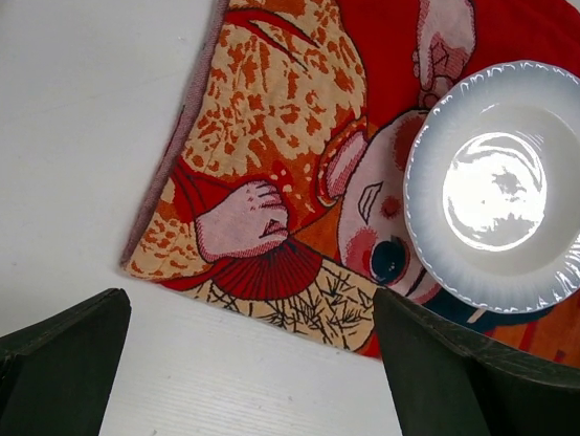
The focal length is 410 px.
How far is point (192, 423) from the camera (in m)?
0.322
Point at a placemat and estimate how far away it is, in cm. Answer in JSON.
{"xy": [270, 219], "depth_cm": 31.8}
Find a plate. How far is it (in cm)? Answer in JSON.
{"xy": [500, 177], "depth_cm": 38.3}
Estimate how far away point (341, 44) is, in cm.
32.1
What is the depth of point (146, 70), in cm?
28.5
